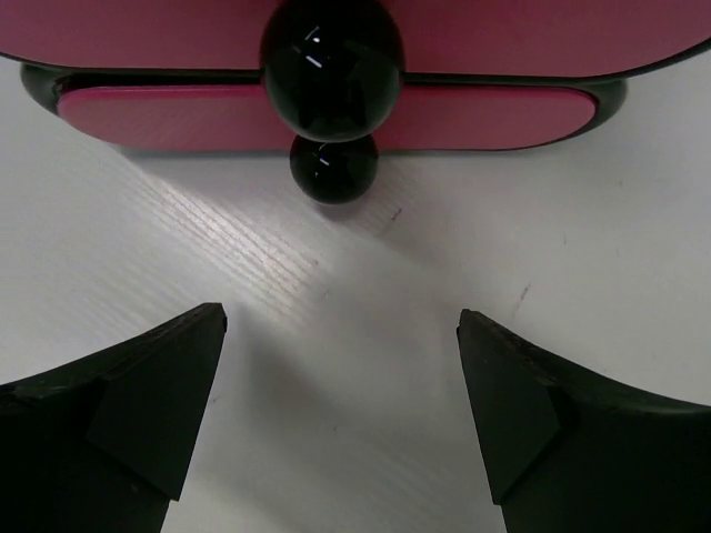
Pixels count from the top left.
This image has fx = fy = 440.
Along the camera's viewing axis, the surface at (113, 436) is 0.085 m out.
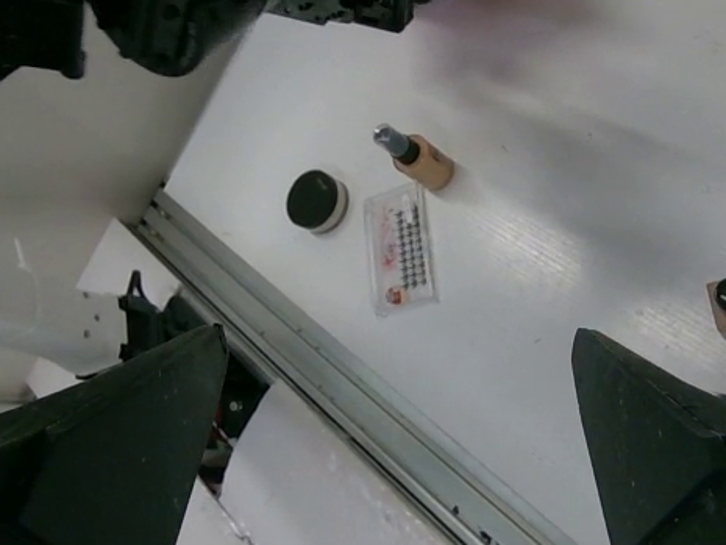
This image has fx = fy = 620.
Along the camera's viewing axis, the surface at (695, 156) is 0.444 m out.
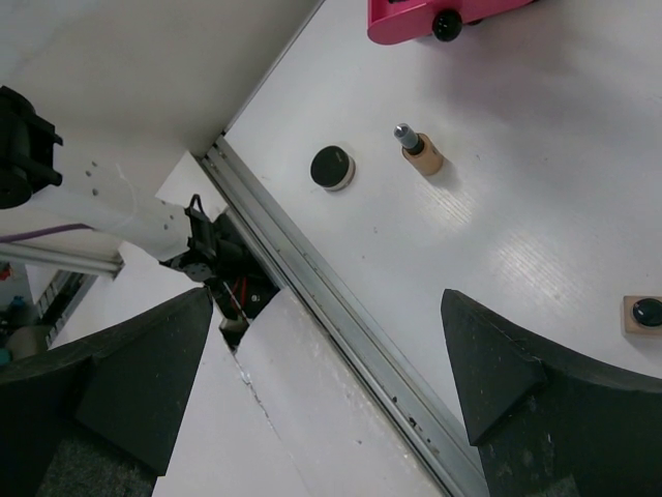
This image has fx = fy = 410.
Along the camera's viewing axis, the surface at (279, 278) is 0.622 m out.
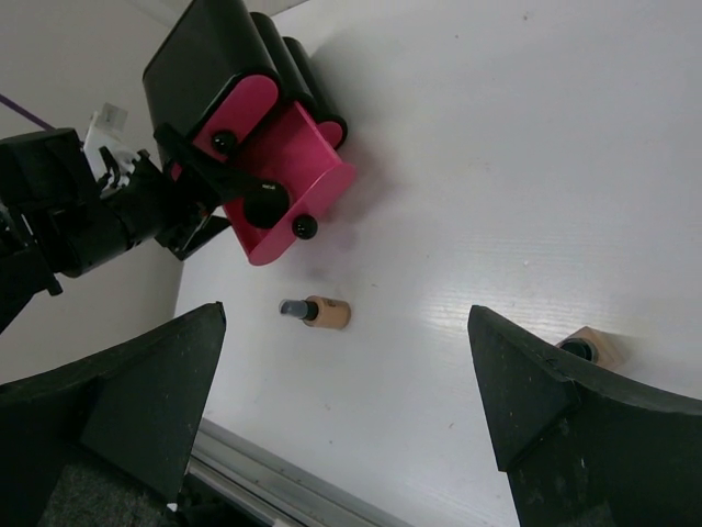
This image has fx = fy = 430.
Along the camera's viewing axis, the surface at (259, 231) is 0.554 m out.
